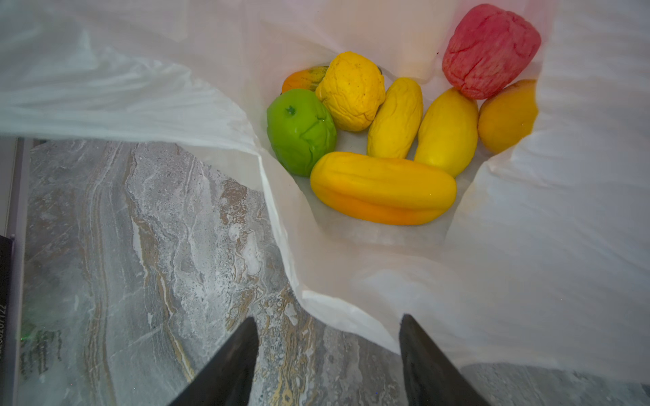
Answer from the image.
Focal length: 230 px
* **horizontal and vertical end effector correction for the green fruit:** Left by 2.3 cm; up by 4.8 cm
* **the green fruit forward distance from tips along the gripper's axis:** 14.8 cm
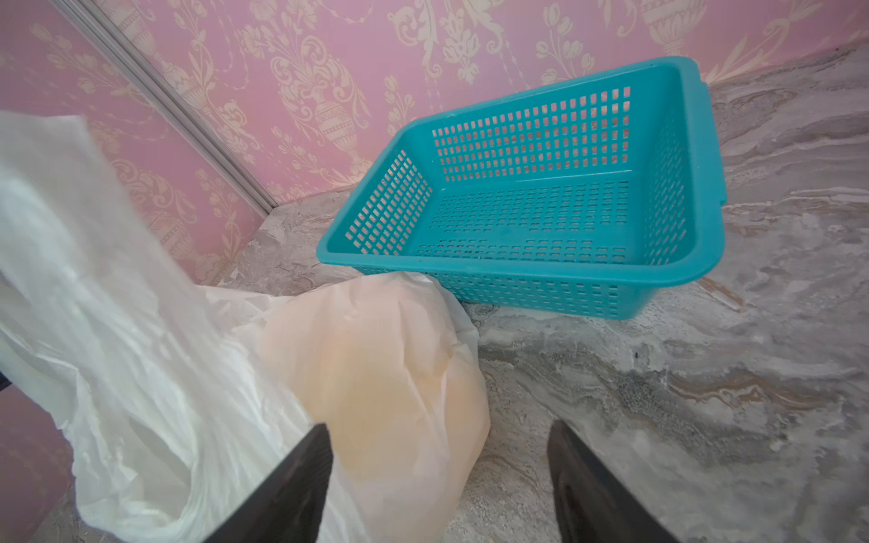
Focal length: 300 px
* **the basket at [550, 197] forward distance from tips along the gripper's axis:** 34.4 cm
